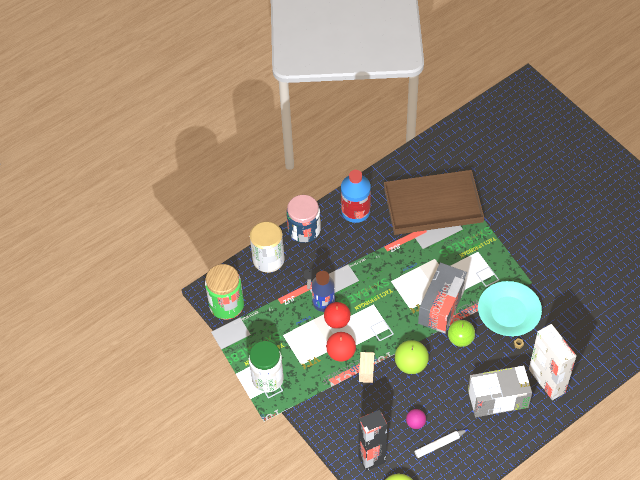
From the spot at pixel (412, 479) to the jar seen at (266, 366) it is 0.39 meters.
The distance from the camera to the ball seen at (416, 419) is 2.79 meters.
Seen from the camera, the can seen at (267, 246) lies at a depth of 2.95 meters.
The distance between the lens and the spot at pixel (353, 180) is 3.00 meters.
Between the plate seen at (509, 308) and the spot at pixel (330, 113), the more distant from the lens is the spot at pixel (330, 113).
